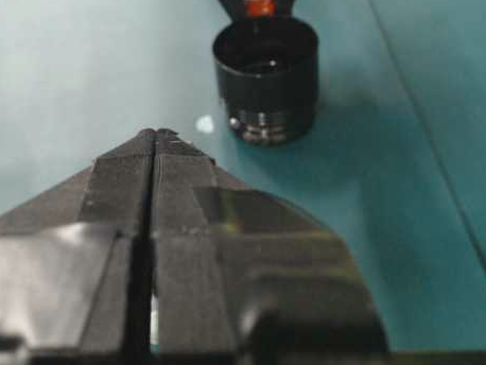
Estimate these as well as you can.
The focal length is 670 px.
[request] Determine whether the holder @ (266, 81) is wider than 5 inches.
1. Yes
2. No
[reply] 2
